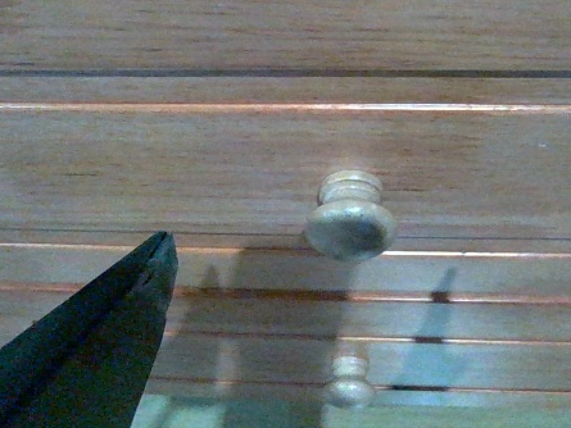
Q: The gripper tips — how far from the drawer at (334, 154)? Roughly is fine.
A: ~0.03 m
